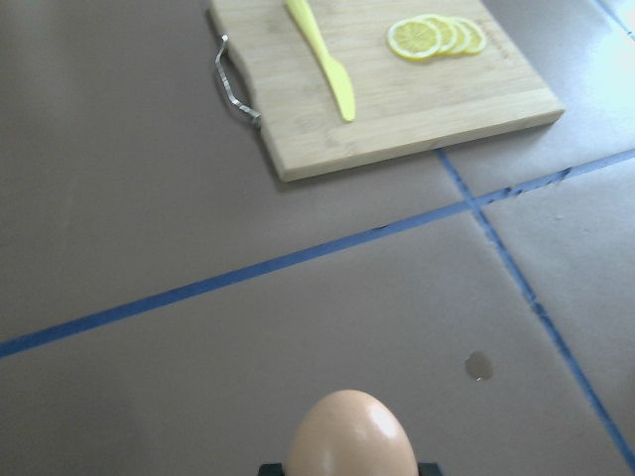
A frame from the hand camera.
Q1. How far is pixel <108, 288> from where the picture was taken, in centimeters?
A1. I'd estimate 32.7cm.

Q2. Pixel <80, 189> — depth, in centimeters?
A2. Close to 35.9cm.

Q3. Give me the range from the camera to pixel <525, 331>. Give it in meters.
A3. Somewhere near 0.377m.

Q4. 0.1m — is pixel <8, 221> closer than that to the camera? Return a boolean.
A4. false

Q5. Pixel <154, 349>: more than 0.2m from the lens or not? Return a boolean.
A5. true

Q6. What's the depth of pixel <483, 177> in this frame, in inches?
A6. Roughly 17.9in from the viewpoint.

